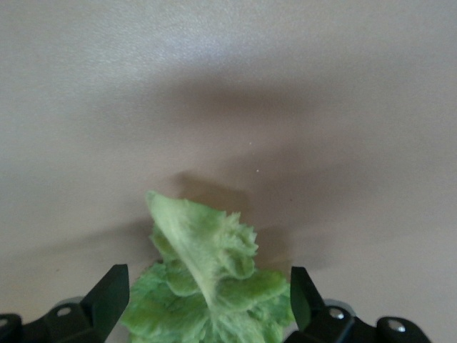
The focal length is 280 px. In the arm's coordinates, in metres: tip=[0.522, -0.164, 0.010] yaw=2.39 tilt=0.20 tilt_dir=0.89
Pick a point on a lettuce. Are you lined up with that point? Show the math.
Lettuce: at (207, 286)
Going straight down, the gripper lands at: (212, 273)
Gap right in the picture ≈ -0.003 m
Gap up in the picture ≈ -0.004 m
Picture right, in the arm's axes = (cos(yaw), sin(yaw)) = (cos(2.39), sin(2.39)) = (-0.731, 0.683)
Picture up, in the arm's axes = (-sin(yaw), cos(yaw)) = (-0.683, -0.731)
Move = gap right * picture right + gap up * picture up = -0.003 * (-0.731, 0.683) + (-0.004) * (-0.683, -0.731) = (0.005, 0.001) m
Goal = tip + move = (0.522, -0.164) + (0.005, 0.001) = (0.527, -0.163) m
Length of the move = sqrt(0.005^2 + 0.001^2) = 0.005 m
Lined up (within 0.02 m)? 0.005 < 0.02, so yes
